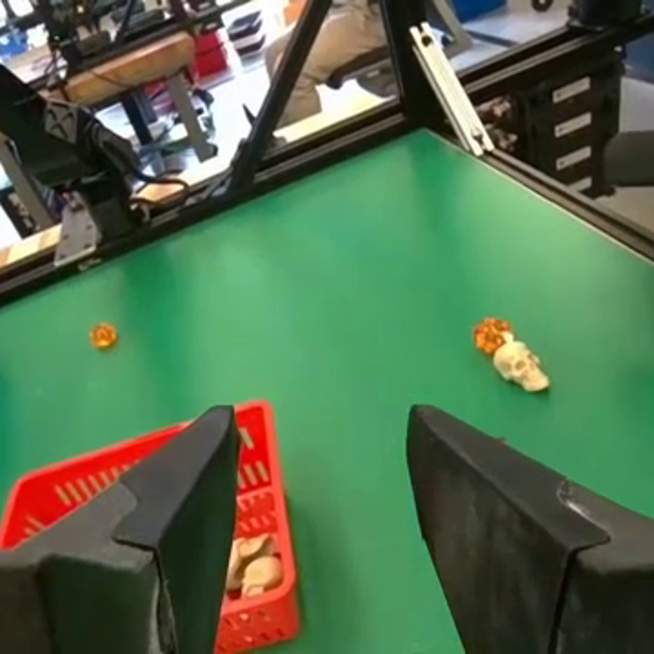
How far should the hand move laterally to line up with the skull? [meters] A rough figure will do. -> 0.13 to the right
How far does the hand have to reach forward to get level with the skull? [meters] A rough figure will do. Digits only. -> 0.21
